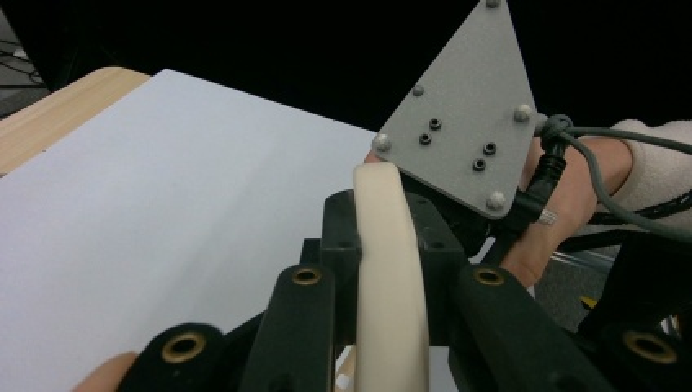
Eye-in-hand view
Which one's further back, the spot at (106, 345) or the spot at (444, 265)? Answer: spot at (106, 345)
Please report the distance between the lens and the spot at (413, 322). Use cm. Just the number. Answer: 7.3
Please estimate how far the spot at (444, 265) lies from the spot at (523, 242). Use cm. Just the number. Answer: 13.6
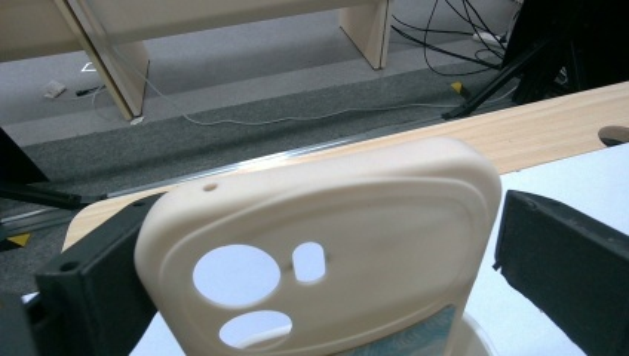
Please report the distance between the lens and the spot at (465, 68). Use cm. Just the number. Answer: 160.5
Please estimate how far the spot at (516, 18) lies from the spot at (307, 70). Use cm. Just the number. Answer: 93.2
